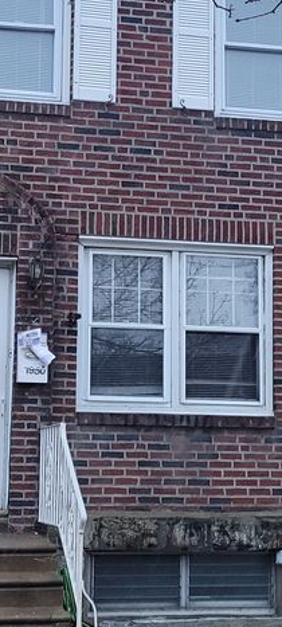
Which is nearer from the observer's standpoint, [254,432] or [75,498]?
[75,498]

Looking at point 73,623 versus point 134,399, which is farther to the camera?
point 134,399

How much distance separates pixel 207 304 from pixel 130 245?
824mm

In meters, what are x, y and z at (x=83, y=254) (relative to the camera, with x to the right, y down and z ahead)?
(-0.47, -0.48, 9.27)

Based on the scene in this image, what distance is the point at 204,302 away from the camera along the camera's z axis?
953cm

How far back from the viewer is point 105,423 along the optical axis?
898 cm

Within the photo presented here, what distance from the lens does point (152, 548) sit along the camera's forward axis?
28.8 ft

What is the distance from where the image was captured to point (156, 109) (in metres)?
9.49

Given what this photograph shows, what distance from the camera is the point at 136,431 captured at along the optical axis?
29.7 ft

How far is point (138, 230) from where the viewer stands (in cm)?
931

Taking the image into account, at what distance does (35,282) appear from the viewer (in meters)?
8.94

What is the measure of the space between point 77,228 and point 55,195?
0.32 m

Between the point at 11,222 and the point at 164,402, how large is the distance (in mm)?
1923

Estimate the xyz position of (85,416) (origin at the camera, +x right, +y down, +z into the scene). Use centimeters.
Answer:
(-44, 82, 894)

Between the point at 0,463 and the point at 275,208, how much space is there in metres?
3.17

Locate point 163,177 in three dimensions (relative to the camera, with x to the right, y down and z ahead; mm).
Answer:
(184, -1130, 9436)

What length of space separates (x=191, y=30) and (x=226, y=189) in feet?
4.57

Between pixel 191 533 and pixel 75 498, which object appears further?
pixel 191 533

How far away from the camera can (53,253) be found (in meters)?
9.06

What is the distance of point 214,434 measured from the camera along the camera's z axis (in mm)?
9232

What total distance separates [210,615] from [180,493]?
1.01m
